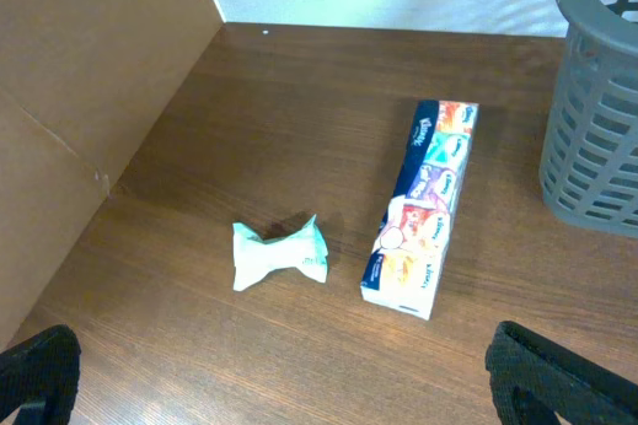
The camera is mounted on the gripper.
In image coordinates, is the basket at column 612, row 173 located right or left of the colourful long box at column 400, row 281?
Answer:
right
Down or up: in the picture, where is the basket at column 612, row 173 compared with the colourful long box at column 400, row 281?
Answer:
up
